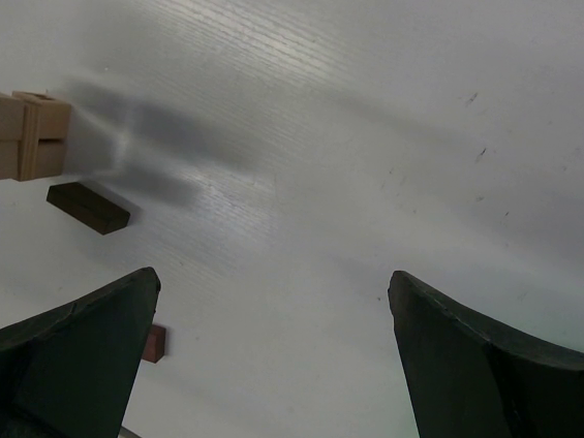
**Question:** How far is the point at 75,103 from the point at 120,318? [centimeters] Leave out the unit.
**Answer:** 28.1

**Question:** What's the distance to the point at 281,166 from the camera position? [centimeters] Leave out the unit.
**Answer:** 30.1

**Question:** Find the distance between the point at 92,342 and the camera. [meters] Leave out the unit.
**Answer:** 0.101

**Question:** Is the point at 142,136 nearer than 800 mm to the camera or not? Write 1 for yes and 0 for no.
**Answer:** 1

